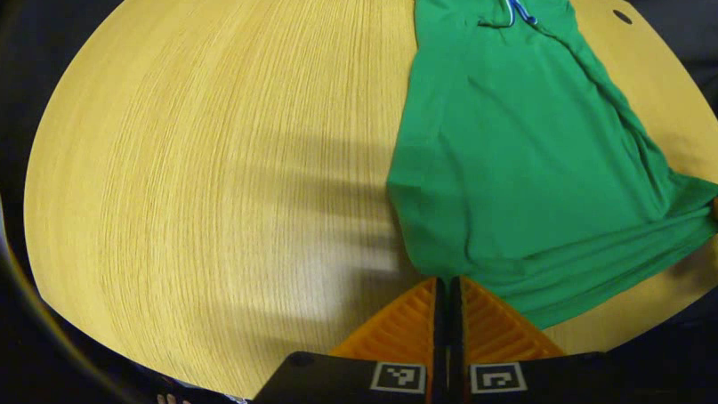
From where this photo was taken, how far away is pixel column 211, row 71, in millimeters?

213 millimeters

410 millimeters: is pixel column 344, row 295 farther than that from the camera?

No

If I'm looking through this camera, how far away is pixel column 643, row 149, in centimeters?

18.3 centimeters

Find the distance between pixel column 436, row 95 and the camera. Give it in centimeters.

21.0 centimeters

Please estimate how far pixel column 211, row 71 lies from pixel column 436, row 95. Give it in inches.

8.2 inches

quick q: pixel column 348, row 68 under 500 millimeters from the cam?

Yes

